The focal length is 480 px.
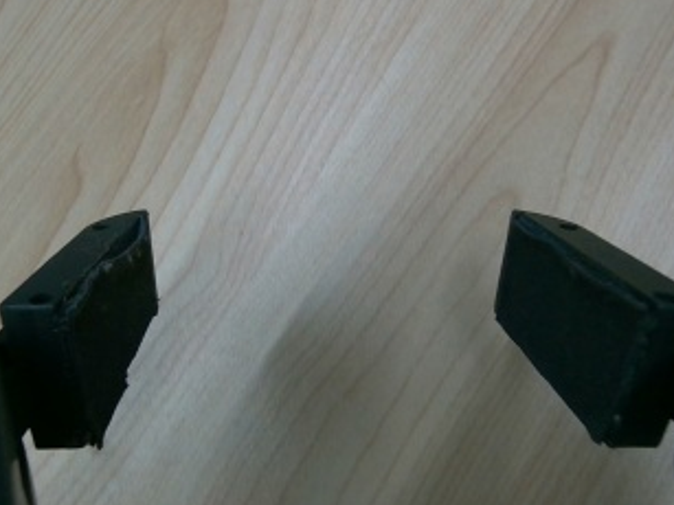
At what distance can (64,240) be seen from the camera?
0.486 feet

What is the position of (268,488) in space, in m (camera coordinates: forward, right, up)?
(0.114, -0.017, -0.057)

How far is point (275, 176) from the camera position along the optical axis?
5.48 inches

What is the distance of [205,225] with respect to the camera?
13.9cm

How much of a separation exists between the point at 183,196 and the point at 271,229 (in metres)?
0.032

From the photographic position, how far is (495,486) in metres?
0.105

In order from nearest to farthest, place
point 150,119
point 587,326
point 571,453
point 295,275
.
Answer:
point 587,326
point 571,453
point 295,275
point 150,119

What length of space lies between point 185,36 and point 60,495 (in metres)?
0.151

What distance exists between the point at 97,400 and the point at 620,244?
0.114 m

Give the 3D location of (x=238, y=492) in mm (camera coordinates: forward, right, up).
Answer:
(114, -24, -59)

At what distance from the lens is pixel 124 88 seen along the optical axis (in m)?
0.163

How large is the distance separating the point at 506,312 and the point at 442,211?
3.3cm

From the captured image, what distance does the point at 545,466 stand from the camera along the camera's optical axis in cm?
10.4

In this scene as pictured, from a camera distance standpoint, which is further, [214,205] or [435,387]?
[214,205]

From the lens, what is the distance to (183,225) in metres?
0.141

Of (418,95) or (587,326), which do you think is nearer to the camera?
(587,326)

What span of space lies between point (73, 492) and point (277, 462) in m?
0.059

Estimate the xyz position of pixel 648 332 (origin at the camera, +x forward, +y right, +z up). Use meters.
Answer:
(0.069, 0.042, -0.011)

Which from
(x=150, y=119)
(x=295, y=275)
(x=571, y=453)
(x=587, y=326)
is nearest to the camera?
(x=587, y=326)

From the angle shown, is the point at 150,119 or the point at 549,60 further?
the point at 150,119

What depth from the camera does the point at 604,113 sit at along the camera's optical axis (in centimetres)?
12.5

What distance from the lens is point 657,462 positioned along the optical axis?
3.98 inches

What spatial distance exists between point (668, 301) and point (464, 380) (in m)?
0.052
